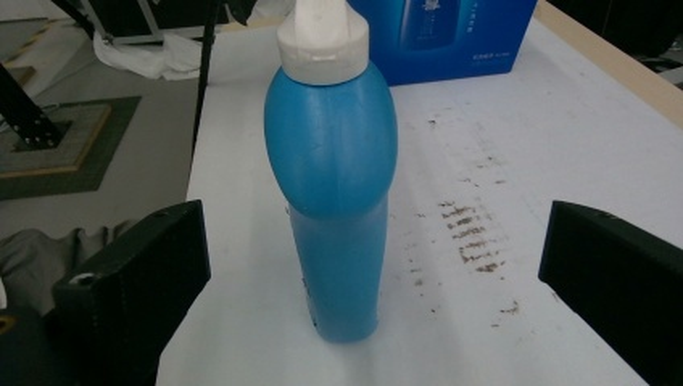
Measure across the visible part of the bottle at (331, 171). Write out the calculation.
Actual size ≈ 4.4 cm
Opposite edges: (273, 171), (393, 171)
Size in pixels = 393 - 273 = 120 px
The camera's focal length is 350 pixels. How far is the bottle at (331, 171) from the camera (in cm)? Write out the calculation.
Depth = focal length * actual size / size in pixels = 350 * 4.4 / 120 = 12.8 cm
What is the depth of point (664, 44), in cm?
165.3
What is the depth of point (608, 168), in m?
0.328
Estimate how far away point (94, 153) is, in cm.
139.1
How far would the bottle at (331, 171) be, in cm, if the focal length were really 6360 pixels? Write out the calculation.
Depth = focal length * actual size / size in pixels = 6360 * 4.4 / 120 = 233.2 cm
